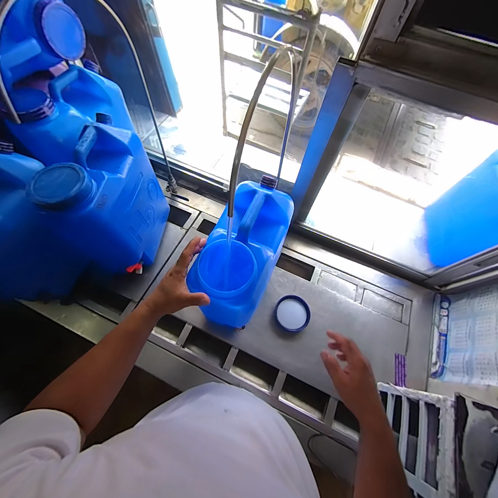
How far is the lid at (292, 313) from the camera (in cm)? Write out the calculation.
Edges: (292, 295), (292, 332)
Physical size ~ 13.5 cm
Size in pixels = 332 - 295 = 37 px
Focal length ~ 230 px
Depth = focal length * physical size / size in pixels = 230 * 13.5 / 37 = 83.9 cm
